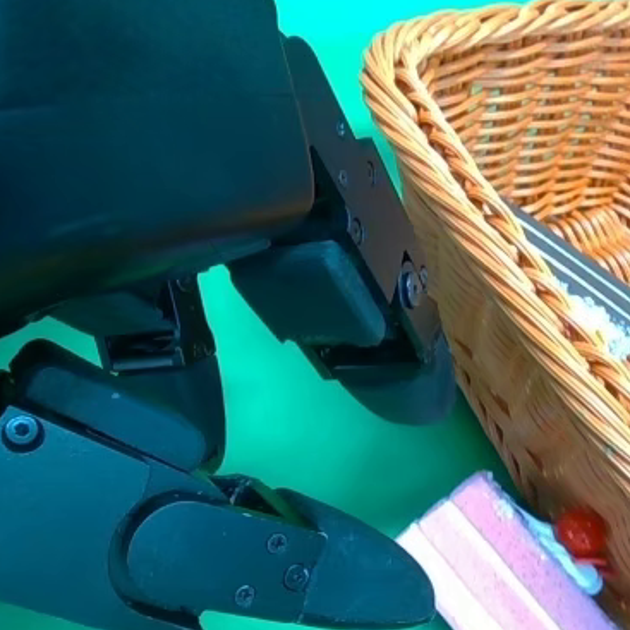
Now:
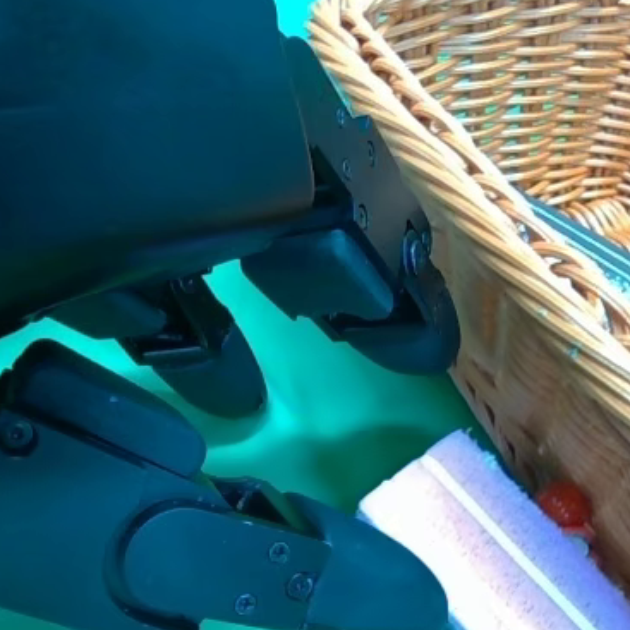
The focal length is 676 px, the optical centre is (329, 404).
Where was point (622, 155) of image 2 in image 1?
[622, 168]
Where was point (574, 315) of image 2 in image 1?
[608, 415]
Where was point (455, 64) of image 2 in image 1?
[486, 96]
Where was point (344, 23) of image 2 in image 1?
[397, 80]
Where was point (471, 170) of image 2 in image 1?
[520, 260]
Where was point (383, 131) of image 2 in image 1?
[442, 212]
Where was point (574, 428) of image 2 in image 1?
[585, 478]
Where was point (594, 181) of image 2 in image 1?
[593, 190]
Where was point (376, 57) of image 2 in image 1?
[432, 126]
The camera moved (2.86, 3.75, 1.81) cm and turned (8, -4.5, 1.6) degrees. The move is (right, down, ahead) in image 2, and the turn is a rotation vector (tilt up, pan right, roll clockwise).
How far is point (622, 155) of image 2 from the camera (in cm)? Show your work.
Match in image 1: (622, 168)
Lens distortion: small
With the camera's turn undone = (622, 168) rotated by (-8, 4.5, -1.6) degrees = (669, 254)
Shift in y = 254 - 155 = 99 px
Pixels from centre = 254 - 404 = -150 px
Depth = (focal length * move down - pixels from centre * move ahead) / shift = (676 * 3.75 - (-150) * 1.81) / 99 = (2535 - (-271.5)) / 99 = 2806.5 / 99 = 28.3 cm
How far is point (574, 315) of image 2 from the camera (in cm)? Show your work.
Match in image 1: (608, 415)
Lens distortion: small
With the camera's turn undone = (608, 415) rotated by (-8, 4.5, -1.6) degrees = (678, 503)
Shift in y = 503 - 315 = 188 px
Pixels from centre = 503 - 404 = 99 px
Depth = (focal length * move down - pixels from centre * move ahead) / shift = (676 * 3.75 - 99 * 1.81) / 188 = (2535 - 179.19) / 188 = 2355.81 / 188 = 12.5 cm
